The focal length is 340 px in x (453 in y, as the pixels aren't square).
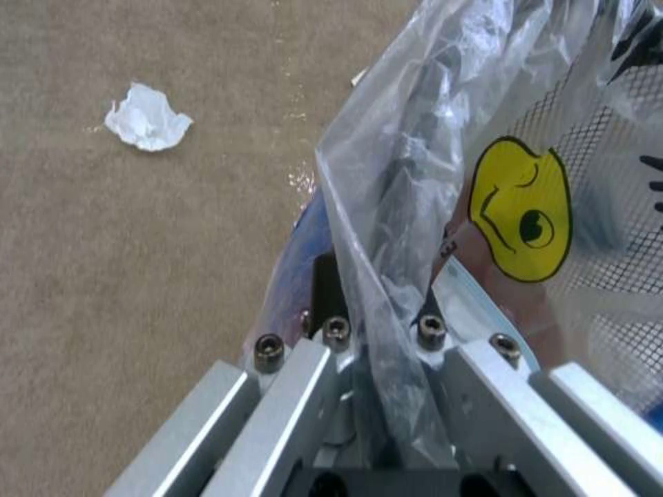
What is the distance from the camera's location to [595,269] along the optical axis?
18.4 centimetres

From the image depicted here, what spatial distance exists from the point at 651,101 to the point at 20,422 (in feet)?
1.751

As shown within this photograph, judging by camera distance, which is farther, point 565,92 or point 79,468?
point 79,468

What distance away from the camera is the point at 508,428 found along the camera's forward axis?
0.068 metres

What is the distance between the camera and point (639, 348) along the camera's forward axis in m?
0.179

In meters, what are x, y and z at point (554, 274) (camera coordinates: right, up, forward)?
(0.135, -0.013, 0.202)

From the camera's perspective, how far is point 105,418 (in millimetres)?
369

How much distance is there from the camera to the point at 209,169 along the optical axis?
0.508 meters

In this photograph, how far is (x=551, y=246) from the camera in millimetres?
195

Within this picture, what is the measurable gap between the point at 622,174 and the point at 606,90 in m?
0.033

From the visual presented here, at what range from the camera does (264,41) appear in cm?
63.1

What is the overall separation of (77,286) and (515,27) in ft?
1.579

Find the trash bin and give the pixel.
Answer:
(304, 262)

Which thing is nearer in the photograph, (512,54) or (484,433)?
(484,433)

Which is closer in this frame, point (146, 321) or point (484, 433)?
point (484, 433)

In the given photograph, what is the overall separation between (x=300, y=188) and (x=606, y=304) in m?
0.412

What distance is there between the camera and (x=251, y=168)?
0.525 meters

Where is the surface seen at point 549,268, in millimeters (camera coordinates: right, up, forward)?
(133, -10, 202)
